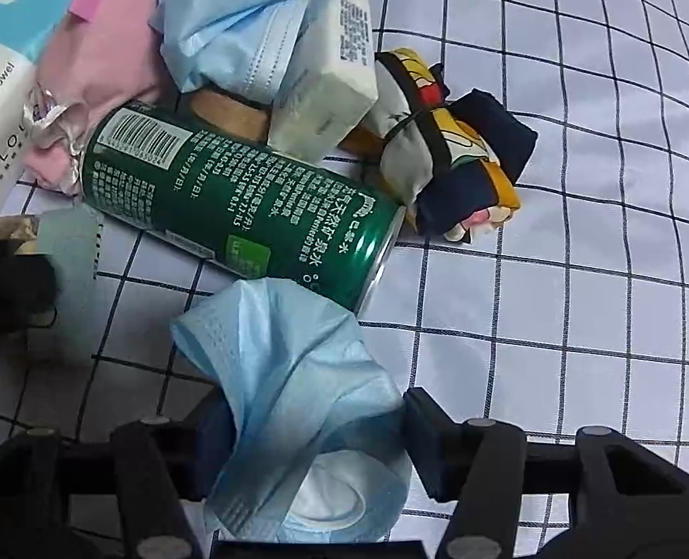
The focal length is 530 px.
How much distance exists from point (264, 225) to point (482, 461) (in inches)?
5.14

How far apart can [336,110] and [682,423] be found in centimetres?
21.2

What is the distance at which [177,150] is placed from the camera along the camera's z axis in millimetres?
195

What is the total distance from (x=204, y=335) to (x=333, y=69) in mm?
112

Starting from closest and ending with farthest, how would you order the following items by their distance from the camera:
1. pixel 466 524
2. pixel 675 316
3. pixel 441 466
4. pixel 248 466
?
pixel 466 524 < pixel 441 466 < pixel 248 466 < pixel 675 316

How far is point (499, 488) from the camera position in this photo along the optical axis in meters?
0.072

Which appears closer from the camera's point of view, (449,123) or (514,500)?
(514,500)

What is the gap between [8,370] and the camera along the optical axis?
200 mm

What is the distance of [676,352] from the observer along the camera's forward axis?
217 millimetres

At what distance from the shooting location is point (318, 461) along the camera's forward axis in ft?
0.397

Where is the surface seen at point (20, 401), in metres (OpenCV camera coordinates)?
(-0.142, 0.054, 0.196)

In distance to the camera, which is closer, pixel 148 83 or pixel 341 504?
pixel 341 504

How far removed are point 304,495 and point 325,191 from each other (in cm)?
11.1

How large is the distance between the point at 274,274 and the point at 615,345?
0.155m

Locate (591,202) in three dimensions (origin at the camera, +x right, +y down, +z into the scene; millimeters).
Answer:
(123, -38, 239)

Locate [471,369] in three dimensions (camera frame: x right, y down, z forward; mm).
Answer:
(54, 38, 216)

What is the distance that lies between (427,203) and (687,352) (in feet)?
0.496

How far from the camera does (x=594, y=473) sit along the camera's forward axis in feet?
0.246

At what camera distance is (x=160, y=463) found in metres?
0.078

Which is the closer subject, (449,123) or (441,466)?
(441,466)

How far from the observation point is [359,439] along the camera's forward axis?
12.3 centimetres

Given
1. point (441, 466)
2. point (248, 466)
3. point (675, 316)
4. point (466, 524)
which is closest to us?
point (466, 524)

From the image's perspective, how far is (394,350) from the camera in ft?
0.720
